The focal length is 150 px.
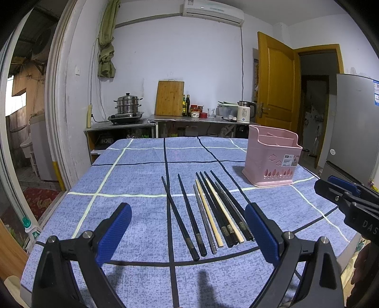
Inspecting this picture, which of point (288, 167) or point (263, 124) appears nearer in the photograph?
point (288, 167)

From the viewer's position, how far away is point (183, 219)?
23.3 centimetres

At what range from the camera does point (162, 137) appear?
1.622 meters

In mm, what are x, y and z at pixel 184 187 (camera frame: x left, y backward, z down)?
(6, -325, 54)

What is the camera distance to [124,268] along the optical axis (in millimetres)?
136

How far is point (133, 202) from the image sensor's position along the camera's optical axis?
0.867 ft

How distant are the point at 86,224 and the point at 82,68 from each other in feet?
4.806

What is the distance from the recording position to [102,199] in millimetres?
257

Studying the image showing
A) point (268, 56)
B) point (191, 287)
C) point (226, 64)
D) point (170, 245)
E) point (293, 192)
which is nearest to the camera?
point (191, 287)

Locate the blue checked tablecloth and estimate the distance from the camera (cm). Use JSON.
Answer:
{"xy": [132, 166], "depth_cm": 40.7}

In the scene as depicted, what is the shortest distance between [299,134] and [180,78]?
2951 mm

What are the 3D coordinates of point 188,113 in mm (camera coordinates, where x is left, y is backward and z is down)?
(-15, -1670, -585)

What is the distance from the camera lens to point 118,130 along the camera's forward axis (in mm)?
1390

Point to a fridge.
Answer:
(355, 123)

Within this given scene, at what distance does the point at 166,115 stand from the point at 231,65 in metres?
1.106

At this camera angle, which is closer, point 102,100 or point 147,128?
point 147,128

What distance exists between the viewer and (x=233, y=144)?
2.170 feet

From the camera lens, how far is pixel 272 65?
1257mm

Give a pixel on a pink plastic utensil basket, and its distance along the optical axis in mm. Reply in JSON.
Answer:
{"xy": [272, 159], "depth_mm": 306}

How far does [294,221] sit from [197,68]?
183.7 centimetres
